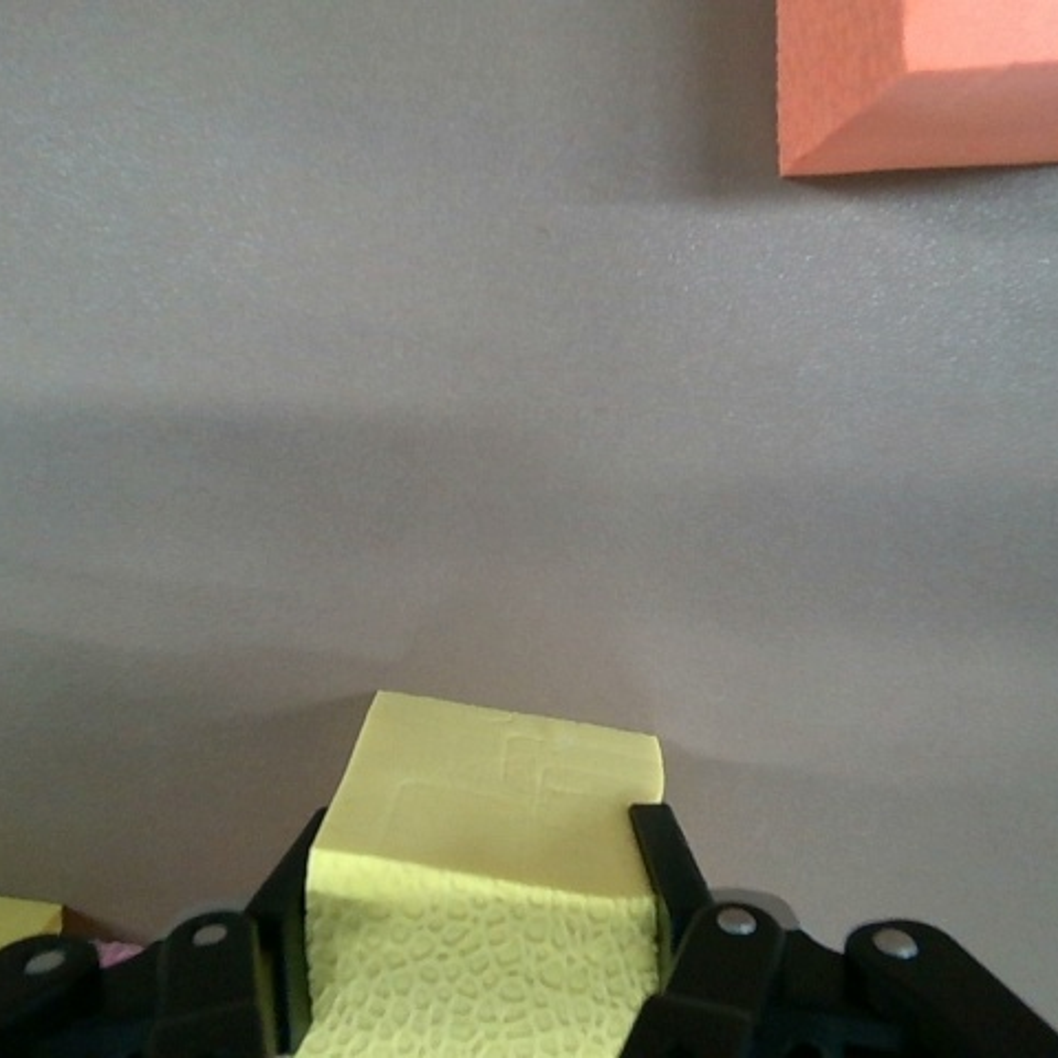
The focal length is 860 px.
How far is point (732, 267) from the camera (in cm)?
16.6
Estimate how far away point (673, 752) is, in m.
0.19
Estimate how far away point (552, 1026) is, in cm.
12.2
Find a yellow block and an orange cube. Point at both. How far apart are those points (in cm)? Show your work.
Yellow block: pixel (483, 913), depth: about 12.1 cm
Orange cube: pixel (889, 82), depth: about 10.9 cm
Offset across the image: about 12.4 cm
Depth offset = 12.1 - 10.9 = 1.2 cm
Total distance = sqrt(offset across the image^2 + depth offset^2) = sqrt(12.4^2 + 1.2^2) = 12.5 cm
